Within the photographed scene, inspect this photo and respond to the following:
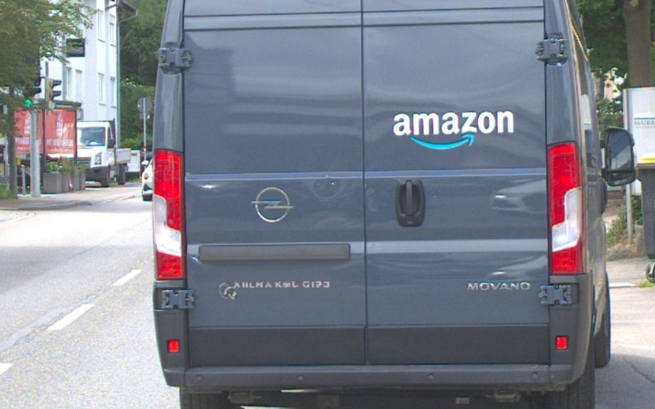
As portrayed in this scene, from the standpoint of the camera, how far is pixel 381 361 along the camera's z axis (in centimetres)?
1095

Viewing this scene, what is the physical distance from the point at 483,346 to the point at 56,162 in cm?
5733

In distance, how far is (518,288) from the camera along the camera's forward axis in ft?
35.6

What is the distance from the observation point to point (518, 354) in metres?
10.8

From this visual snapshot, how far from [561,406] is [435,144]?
4.26 ft

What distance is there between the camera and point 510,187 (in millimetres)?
10819

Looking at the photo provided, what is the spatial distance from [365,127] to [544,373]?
1353 mm

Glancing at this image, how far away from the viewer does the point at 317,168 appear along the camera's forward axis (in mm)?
10979

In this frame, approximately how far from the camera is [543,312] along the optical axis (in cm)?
1085

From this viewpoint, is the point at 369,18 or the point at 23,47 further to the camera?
the point at 23,47

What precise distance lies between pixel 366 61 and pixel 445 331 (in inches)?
49.4

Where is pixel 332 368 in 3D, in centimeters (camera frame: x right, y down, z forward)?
(3, 74, 1102)

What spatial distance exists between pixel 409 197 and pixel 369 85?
527 millimetres

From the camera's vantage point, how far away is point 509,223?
10.9 meters

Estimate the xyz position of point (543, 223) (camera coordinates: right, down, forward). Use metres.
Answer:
(0.96, 0.08, 10.82)

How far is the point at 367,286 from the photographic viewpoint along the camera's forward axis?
35.8 ft

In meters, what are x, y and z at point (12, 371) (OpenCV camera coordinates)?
(-2.11, 1.11, 16.31)

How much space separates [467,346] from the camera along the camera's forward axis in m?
10.9

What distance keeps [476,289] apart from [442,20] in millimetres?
1205
